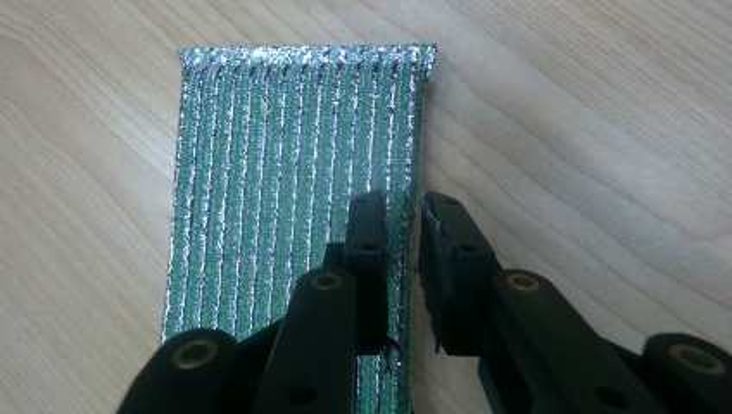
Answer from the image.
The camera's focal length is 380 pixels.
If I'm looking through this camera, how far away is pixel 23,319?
Approx. 15.3cm
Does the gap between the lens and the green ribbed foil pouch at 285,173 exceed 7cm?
Yes
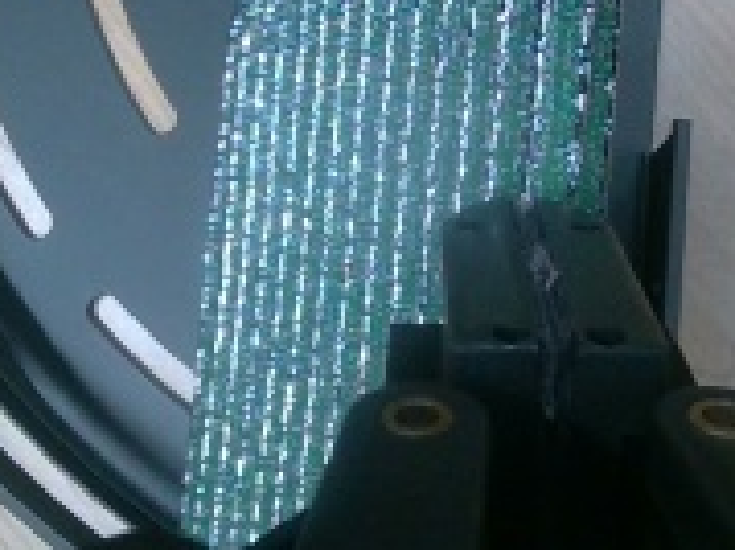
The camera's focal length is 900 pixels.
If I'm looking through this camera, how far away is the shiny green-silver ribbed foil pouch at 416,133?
Approx. 15.0cm
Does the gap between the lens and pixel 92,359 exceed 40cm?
No
